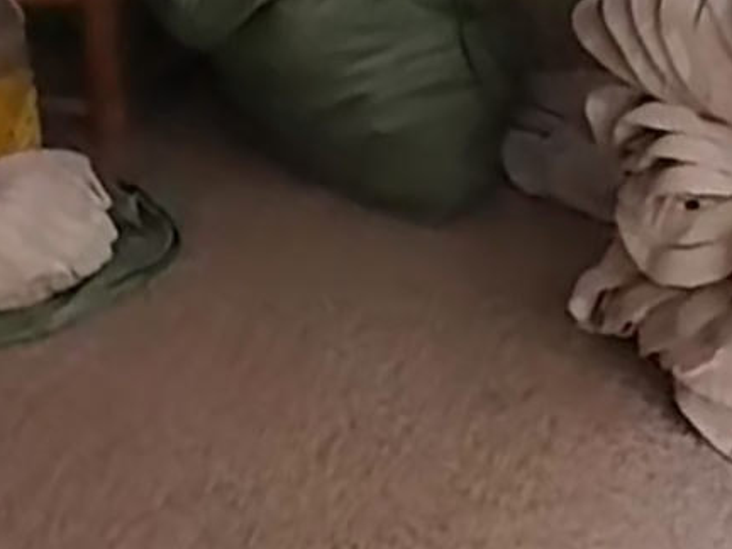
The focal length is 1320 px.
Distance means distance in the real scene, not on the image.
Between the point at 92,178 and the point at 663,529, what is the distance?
35.77 inches

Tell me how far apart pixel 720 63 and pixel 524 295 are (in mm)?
430

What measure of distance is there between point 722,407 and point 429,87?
0.64m

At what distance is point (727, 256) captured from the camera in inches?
50.74

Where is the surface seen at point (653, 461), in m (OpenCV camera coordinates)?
(0.286, 0.186, 1.333)

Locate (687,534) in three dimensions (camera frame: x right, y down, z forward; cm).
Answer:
(29.5, 23.8, 123.4)

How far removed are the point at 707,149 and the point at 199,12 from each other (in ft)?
2.13

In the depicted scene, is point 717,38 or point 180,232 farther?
point 180,232

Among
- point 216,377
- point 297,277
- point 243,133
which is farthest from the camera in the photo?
point 243,133

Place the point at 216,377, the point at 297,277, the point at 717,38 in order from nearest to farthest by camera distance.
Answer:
the point at 717,38, the point at 216,377, the point at 297,277

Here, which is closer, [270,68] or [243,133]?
[270,68]

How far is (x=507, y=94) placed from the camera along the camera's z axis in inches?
77.59

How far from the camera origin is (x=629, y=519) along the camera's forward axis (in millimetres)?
1256

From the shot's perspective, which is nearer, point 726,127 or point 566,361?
point 726,127

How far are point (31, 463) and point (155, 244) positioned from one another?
0.47 meters

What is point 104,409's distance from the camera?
1400mm

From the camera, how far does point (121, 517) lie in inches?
49.63

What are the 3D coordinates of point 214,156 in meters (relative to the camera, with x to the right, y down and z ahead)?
(-0.226, -0.176, 1.961)

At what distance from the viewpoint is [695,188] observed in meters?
1.33

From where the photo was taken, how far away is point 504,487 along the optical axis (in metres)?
1.30

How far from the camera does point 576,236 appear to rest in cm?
176.6

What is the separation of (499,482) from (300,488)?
194mm

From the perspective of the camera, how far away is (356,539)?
4.052 feet
